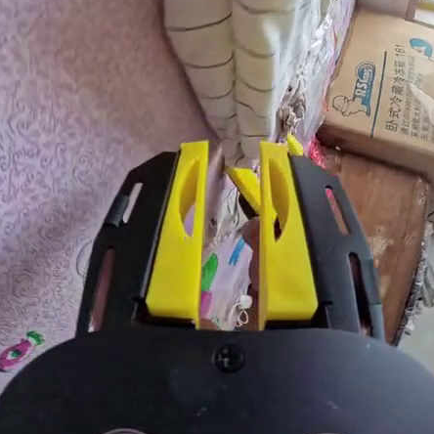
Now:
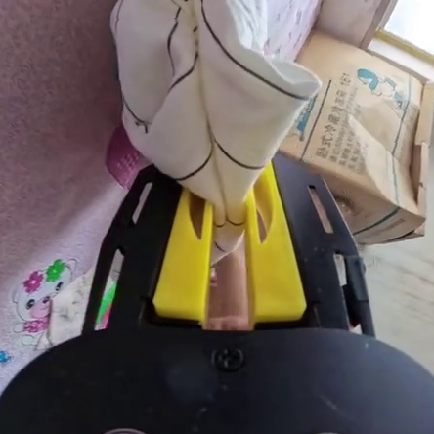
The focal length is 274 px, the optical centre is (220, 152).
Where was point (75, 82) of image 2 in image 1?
out of view
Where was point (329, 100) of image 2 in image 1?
[389, 71]
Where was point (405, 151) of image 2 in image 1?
out of view
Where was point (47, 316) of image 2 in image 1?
hidden
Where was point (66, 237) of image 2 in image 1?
hidden
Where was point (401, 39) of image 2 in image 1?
out of view
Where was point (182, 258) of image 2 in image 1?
moved
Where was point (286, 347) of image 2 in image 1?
on the gripper
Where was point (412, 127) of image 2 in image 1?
out of view
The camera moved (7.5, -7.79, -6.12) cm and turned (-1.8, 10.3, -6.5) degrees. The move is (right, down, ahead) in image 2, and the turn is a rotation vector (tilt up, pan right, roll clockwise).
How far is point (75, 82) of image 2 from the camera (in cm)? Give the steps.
Same point in image 1: out of view, so can't triangulate
Depth by eye ≈ 19.0 cm
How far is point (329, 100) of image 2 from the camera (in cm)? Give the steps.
Same point in image 1: (389, 71)
Lens distortion: too large to triangulate
Depth by eye ≈ 134.9 cm
